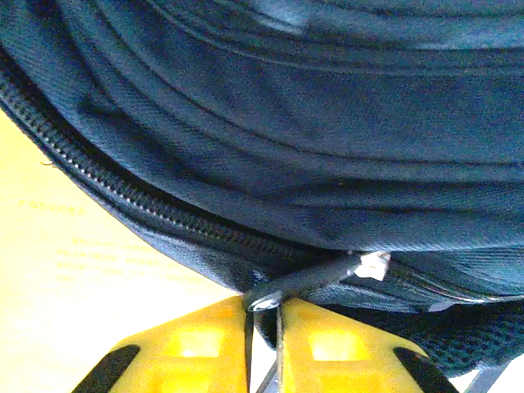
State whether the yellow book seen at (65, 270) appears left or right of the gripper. left
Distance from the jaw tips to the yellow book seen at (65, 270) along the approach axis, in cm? 5.8
